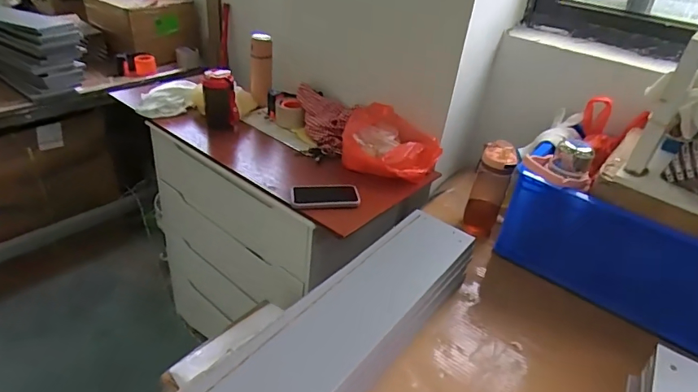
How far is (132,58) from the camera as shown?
1688 mm

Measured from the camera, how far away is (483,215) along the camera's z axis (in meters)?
1.06

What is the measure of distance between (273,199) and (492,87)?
2.218 ft

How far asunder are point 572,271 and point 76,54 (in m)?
1.59

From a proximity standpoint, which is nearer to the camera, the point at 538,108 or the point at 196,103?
the point at 538,108

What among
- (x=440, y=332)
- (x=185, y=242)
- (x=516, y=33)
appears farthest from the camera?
(x=185, y=242)

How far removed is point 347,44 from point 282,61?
20.8 centimetres

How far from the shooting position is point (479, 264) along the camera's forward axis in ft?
3.49

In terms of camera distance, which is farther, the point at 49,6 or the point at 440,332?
the point at 49,6

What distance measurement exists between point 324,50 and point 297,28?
0.336ft

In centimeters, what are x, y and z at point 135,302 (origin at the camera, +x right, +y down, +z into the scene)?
(-83.7, 41.9, 178.0)

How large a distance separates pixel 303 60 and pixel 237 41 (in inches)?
19.60

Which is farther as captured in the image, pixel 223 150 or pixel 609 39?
pixel 223 150

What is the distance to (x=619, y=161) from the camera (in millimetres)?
874

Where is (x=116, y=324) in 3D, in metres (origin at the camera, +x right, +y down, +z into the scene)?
(-0.883, 0.490, 1.728)

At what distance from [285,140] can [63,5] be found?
1.54 m

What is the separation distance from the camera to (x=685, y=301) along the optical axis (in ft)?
2.57

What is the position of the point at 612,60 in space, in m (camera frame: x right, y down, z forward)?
(0.624, -0.320, 1.074)

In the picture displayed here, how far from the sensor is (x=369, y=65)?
1.40 metres

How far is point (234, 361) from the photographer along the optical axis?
59.7 cm

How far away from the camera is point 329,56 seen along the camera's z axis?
1.39 m

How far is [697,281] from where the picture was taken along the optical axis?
762 mm

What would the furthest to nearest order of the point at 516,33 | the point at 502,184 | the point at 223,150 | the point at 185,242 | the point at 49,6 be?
the point at 49,6
the point at 185,242
the point at 223,150
the point at 516,33
the point at 502,184
